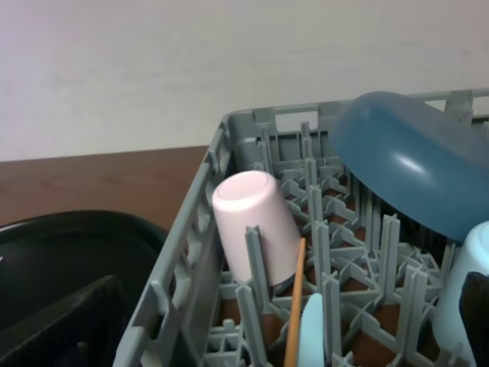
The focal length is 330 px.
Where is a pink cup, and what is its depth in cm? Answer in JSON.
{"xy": [249, 203], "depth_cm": 26.0}
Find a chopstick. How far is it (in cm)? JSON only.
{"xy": [296, 304], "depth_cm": 25.1}
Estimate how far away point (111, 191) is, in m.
0.509
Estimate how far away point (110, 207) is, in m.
0.468
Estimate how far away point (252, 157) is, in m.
0.484
